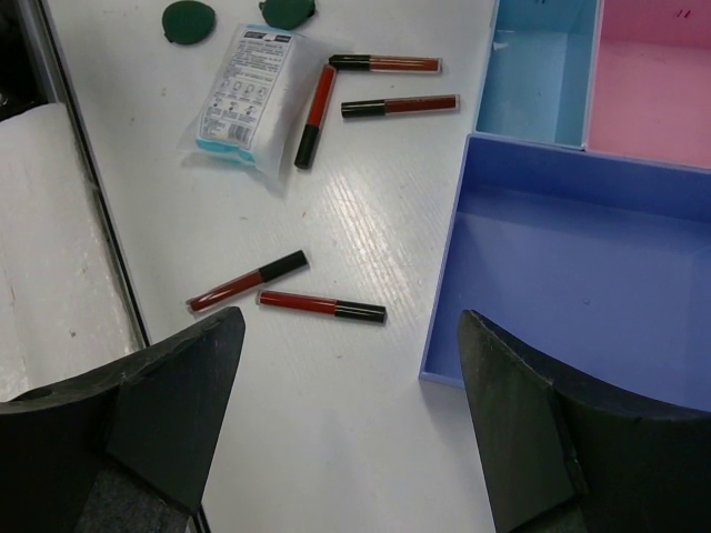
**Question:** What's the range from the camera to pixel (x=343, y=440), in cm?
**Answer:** 32.0 centimeters

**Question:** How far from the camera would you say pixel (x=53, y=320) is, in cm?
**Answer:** 36.5 centimeters

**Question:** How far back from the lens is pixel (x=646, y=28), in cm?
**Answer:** 36.3 centimeters

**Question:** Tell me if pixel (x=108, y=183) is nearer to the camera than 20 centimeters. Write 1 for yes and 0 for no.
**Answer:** 0

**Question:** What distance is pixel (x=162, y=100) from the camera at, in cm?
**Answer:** 42.1 centimeters

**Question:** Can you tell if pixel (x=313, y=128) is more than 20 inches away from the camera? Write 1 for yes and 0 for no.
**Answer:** 0

